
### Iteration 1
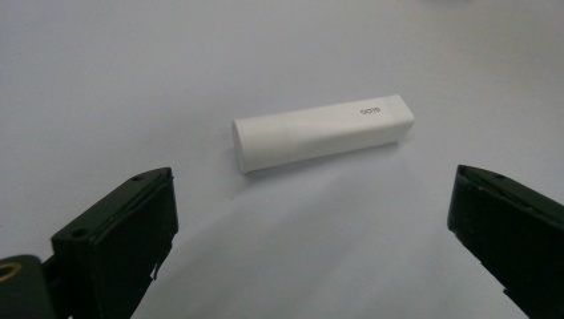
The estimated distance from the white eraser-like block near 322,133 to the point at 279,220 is 0.045 meters.

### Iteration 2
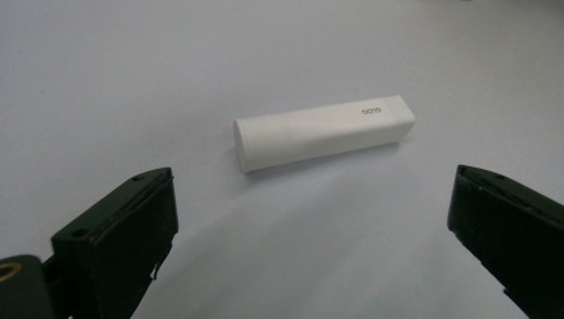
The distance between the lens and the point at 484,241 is 0.074 meters.

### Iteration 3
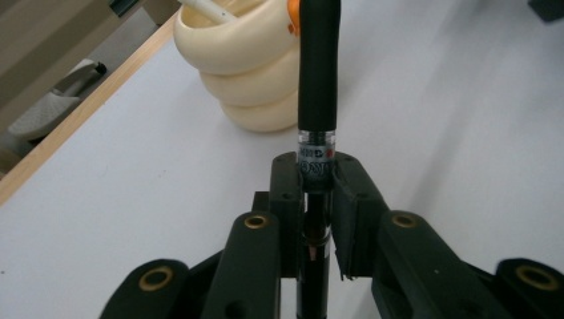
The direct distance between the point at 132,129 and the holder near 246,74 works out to 0.190 meters.
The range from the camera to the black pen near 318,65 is 0.076 meters.
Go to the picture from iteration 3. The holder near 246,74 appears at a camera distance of 0.195 meters.
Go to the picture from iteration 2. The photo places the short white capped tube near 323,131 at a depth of 0.136 meters.
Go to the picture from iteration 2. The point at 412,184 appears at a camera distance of 0.149 meters.
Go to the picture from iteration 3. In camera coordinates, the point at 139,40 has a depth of 1.868 meters.
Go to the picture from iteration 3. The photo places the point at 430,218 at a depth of 0.173 meters.
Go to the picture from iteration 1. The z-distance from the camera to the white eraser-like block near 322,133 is 0.135 meters.
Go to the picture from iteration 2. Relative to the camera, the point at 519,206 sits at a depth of 0.064 meters.
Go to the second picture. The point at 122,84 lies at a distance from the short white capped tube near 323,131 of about 0.119 meters.
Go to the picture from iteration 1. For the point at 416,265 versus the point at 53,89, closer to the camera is the point at 416,265.
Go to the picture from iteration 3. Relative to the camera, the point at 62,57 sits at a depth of 1.179 meters.
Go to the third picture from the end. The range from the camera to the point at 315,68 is 0.188 meters.
